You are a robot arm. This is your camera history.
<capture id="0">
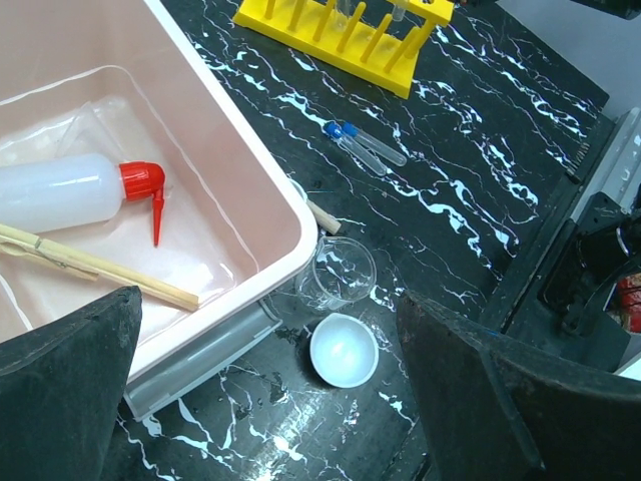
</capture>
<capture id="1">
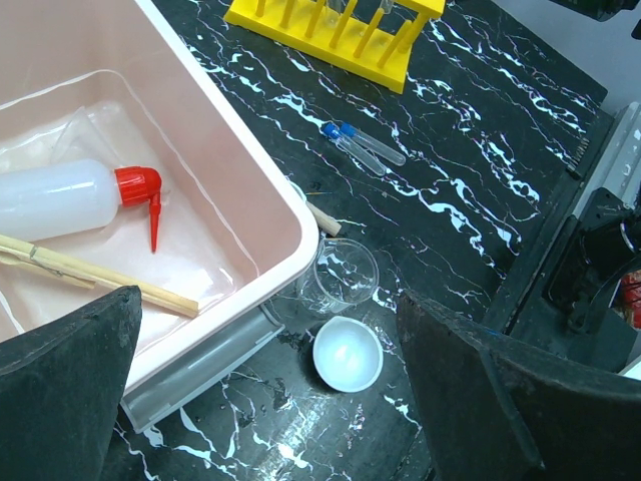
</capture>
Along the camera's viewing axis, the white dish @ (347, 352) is 0.396 m out.
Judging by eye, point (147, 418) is 0.226 m from the camera.
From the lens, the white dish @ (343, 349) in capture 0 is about 0.403 m away.
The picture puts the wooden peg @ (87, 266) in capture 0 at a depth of 0.330 m.
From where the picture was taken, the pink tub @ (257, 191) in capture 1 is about 0.304 m away.
